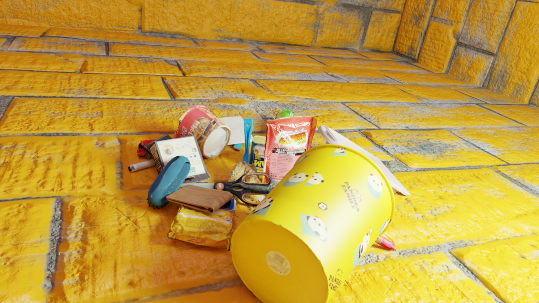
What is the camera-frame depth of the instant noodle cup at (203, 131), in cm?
111.6
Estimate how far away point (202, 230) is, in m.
0.770
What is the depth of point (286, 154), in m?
0.918
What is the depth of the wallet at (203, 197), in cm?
85.2
